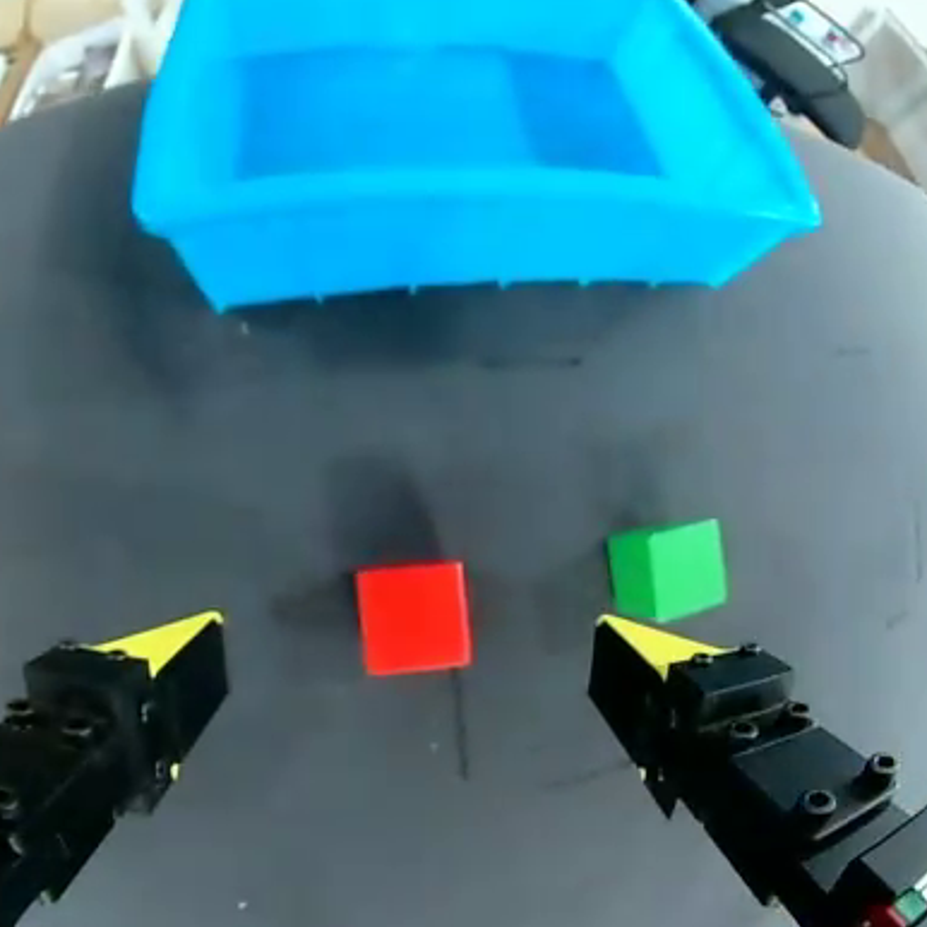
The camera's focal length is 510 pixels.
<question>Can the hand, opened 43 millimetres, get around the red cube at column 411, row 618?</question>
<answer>Yes.</answer>
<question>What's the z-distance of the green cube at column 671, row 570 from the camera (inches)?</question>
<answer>5.6 inches.</answer>
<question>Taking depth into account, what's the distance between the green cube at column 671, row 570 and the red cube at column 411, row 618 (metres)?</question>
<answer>0.083 metres.</answer>
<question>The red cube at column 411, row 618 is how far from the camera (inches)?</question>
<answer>5.3 inches.</answer>
